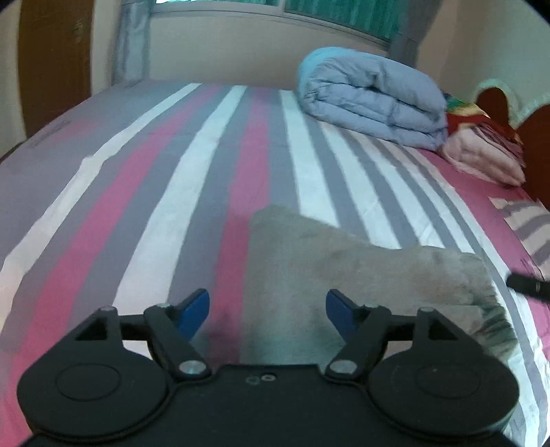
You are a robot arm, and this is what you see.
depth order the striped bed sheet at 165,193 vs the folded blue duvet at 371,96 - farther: The folded blue duvet
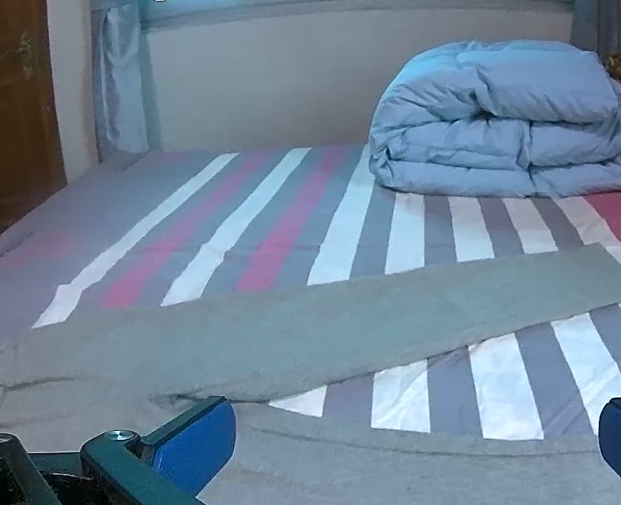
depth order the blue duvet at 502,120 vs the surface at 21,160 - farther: The surface at 21,160
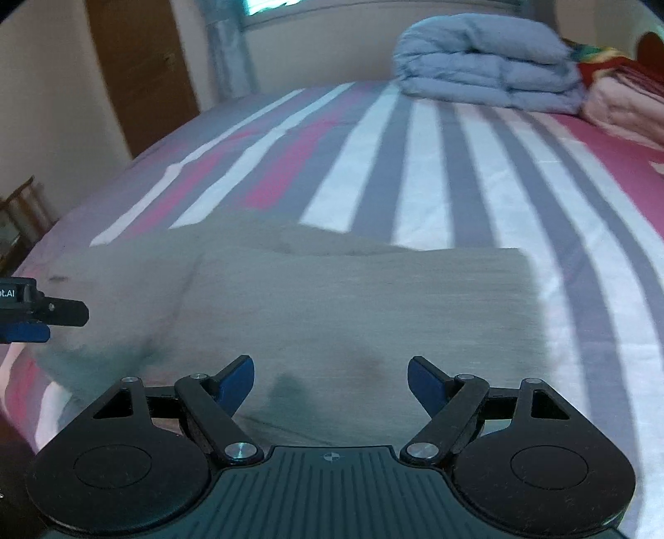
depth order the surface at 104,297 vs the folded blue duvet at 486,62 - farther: The folded blue duvet at 486,62
